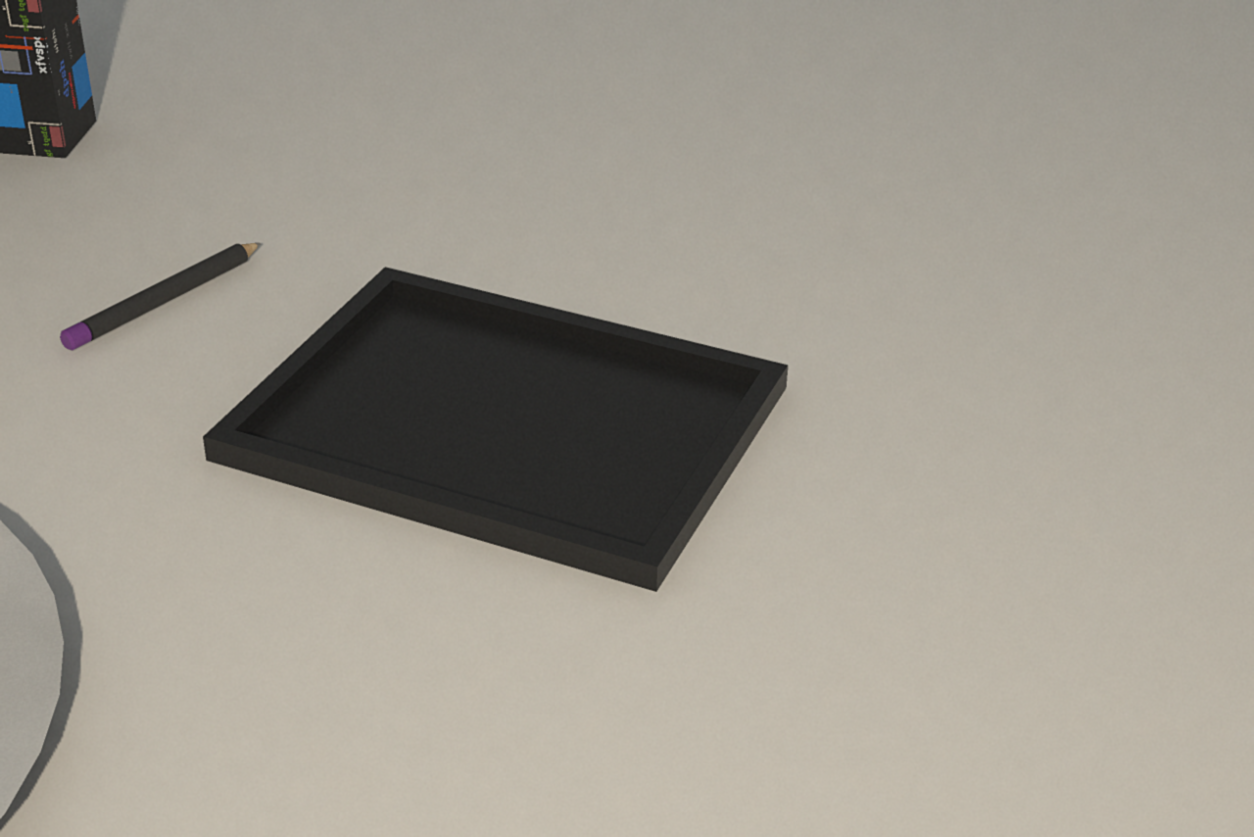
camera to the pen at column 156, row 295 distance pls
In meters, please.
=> 0.691
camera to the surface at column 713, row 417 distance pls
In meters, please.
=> 0.639
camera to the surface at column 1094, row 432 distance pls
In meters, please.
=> 0.641
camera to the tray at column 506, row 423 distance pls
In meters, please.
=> 0.633
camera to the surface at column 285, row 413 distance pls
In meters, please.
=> 0.636
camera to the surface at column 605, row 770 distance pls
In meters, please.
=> 0.503
